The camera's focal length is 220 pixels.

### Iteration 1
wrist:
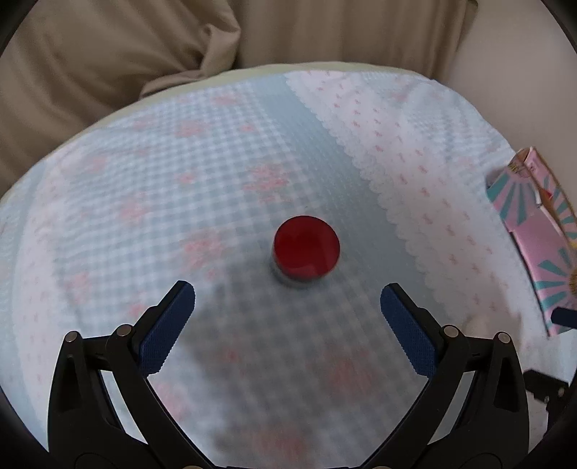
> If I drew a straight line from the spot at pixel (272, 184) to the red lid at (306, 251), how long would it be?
4.2 inches
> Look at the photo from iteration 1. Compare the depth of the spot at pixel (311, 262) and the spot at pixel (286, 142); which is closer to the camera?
The spot at pixel (311, 262)

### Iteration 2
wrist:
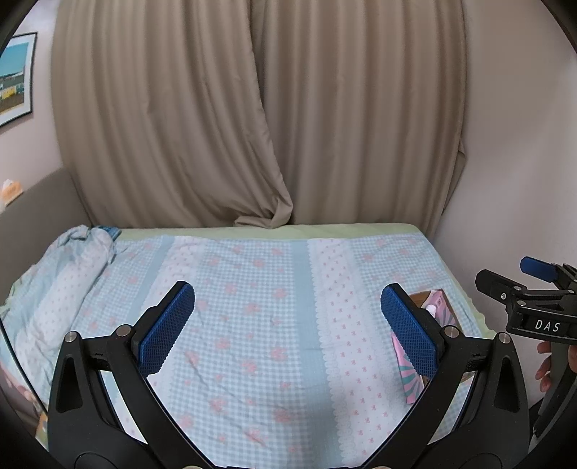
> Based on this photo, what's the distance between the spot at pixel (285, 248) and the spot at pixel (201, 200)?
20.2 inches
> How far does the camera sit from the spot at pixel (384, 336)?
22.2 inches
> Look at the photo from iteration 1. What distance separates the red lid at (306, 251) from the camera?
6.8 inches
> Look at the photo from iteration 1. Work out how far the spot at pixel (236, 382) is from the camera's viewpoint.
5.6 inches
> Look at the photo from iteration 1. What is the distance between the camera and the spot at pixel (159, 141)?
11.3 inches
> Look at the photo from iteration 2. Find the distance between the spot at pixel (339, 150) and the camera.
36.3 inches
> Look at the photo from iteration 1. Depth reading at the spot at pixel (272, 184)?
9.8 inches
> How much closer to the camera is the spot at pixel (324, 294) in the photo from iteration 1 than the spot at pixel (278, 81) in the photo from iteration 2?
22.4 inches
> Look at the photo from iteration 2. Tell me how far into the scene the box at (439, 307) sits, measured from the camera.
21.7 inches
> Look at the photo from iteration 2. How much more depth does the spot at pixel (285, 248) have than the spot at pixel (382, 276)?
6.0 inches
